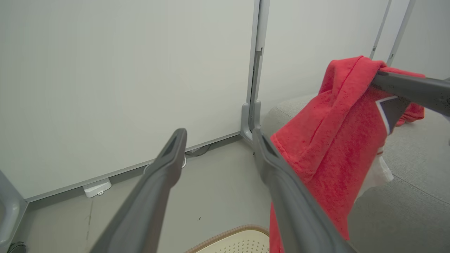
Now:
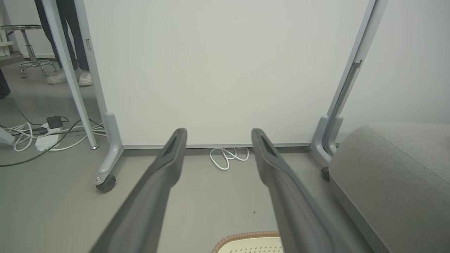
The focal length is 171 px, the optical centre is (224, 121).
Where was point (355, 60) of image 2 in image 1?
[256, 49]
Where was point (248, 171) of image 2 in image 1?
[188, 177]
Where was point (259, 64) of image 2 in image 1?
[166, 67]
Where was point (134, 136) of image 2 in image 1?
[36, 184]
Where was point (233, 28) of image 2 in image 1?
[122, 33]
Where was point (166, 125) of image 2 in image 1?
[74, 160]
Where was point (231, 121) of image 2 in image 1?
[155, 132]
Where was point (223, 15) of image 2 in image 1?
[105, 20]
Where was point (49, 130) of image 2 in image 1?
out of view
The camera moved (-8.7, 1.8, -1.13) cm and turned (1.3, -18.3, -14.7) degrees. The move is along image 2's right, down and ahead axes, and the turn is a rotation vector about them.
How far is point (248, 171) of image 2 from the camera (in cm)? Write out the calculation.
Match in image 1: (188, 177)
Lens distortion: small
Corrected for the turn = (188, 177) rotated by (-1.3, 18.3, 14.7) degrees = (229, 176)
Parallax in x = 229 - 248 = -19 px
Pixels from centre = 229 - 224 = 5 px
Depth = (focal length · move right - pixels from centre · move ahead) / parallax = (171 · (-8.7) - 5 · (-1.13)) / (-19) = (-1487.7 - (-5.65)) / (-19) = -1482.05 / (-19) = 78.0 cm
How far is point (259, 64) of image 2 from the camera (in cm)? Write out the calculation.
Match in image 1: (166, 67)
Lens distortion: small
Corrected for the turn = (166, 67) rotated by (-1.3, 18.3, 14.7) degrees = (236, 68)
Parallax in x = 236 - 259 = -23 px
Pixels from centre = 236 - 224 = 12 px
Depth = (focal length · move right - pixels from centre · move ahead) / parallax = (171 · (-8.7) - 12 · (-1.13)) / (-23) = (-1487.7 - (-13.56)) / (-23) = -1474.14 / (-23) = 64.1 cm
